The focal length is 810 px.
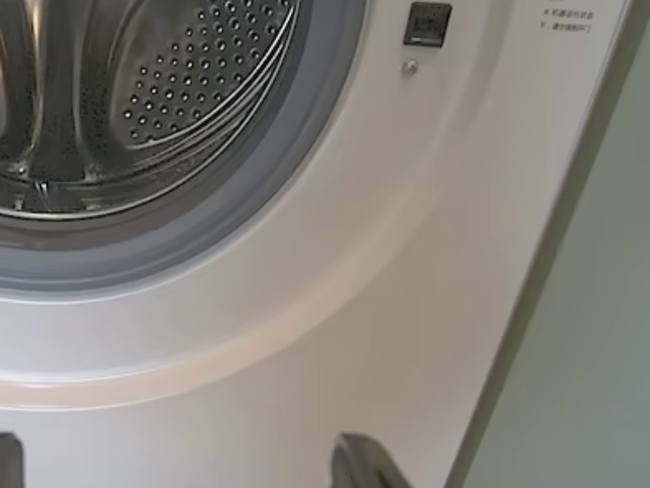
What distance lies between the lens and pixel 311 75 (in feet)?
1.495

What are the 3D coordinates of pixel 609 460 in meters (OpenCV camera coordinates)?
(0.214, 0.166, 0.643)

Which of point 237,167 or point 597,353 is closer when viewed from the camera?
point 237,167

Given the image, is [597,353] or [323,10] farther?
[597,353]

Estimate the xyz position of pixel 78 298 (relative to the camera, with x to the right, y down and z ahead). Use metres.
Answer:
(-0.152, 0.033, 0.490)

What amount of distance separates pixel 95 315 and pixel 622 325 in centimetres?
34.6

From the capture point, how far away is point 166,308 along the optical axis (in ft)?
1.662

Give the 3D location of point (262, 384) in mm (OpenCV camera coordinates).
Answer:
(-40, 93, 529)

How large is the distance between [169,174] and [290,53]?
0.103 m

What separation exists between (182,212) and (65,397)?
149mm

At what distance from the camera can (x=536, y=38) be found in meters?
0.457

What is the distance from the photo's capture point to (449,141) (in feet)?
1.591

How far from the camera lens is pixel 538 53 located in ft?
1.512

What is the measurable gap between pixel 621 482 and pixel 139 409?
15.11 inches

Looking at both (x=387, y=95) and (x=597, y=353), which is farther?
(x=597, y=353)

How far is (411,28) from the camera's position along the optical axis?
45.7cm

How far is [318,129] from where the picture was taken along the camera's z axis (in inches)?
18.59

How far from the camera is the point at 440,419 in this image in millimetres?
579

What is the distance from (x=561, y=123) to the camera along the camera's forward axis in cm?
48.5

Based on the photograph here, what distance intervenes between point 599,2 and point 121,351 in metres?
0.333

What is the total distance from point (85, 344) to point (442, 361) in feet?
0.772
